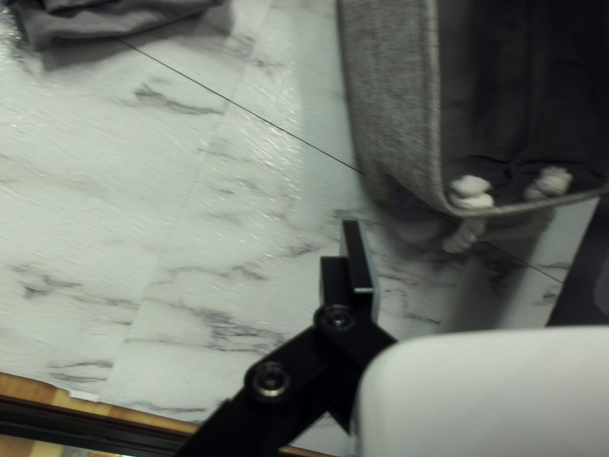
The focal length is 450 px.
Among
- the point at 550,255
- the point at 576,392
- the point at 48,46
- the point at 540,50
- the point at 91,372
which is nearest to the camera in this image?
the point at 576,392

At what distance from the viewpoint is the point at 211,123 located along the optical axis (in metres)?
0.374

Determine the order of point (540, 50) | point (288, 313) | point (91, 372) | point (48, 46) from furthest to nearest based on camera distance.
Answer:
1. point (540, 50)
2. point (288, 313)
3. point (91, 372)
4. point (48, 46)

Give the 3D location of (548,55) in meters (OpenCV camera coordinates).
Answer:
(0.245, -0.174, 0.451)

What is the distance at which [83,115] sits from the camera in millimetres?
338

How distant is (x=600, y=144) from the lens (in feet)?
1.349

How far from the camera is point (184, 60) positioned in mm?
360

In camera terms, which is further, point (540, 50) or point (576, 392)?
point (540, 50)

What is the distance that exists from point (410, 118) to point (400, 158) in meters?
0.032

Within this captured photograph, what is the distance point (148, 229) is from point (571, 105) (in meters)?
0.412

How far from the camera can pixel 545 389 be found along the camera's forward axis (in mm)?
70

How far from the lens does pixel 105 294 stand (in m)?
0.360

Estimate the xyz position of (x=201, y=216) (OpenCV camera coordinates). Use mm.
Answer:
(-89, -10, 381)

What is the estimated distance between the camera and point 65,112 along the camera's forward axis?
0.333 m

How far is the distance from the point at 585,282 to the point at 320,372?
0.565 metres

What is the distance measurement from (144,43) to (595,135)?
0.405 meters

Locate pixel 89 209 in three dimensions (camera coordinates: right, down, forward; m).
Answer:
(-0.169, -0.015, 0.348)

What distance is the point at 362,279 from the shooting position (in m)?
0.114

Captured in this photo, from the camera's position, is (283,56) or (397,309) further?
(397,309)

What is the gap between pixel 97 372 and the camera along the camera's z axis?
366 millimetres

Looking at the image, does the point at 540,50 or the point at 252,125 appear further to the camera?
the point at 540,50

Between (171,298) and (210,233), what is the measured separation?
6.5 cm

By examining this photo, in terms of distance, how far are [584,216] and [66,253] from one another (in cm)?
57.5
